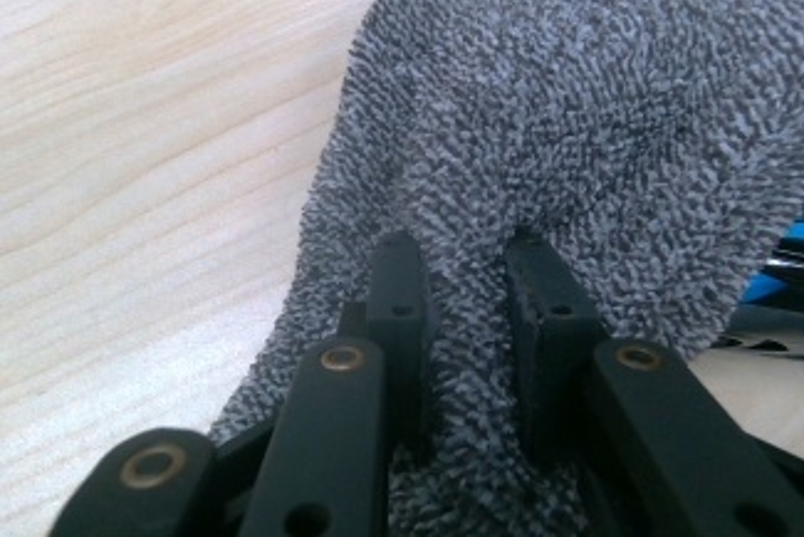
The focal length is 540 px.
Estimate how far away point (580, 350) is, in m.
0.074
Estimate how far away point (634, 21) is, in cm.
9.8
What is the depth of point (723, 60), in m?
0.096
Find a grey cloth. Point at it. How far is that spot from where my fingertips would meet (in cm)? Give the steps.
Where the fingertips would meet: at (451, 276), depth ≈ 11.4 cm
Grey cloth: at (609, 152), depth ≈ 9.7 cm
Forward = object depth - fingertip depth = 9.7 - 11.4 = -1.7 cm
Right of the fingertips ≈ 2.7 cm
Down from the fingertips ≈ -2.3 cm
Total distance = √(forward² + right² + down²) = √((-1.7)² + 2.7² + (-2.3)²) = 3.9 cm
